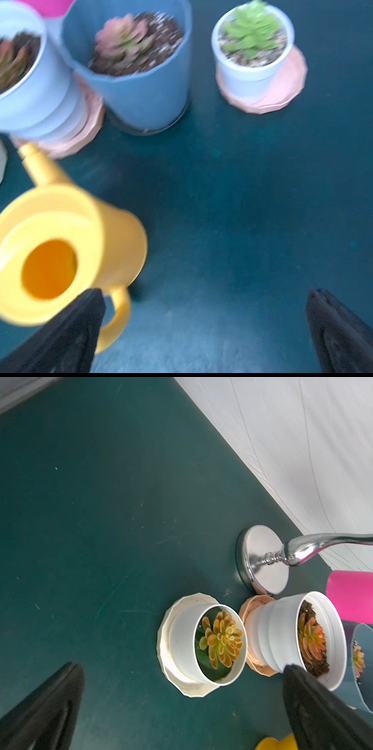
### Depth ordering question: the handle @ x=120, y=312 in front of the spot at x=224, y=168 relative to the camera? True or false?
True.

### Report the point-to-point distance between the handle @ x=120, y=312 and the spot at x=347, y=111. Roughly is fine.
391 mm.

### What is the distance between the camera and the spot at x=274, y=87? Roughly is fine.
321 mm.

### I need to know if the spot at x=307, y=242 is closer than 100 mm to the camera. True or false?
False.

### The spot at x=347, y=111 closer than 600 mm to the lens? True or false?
True.

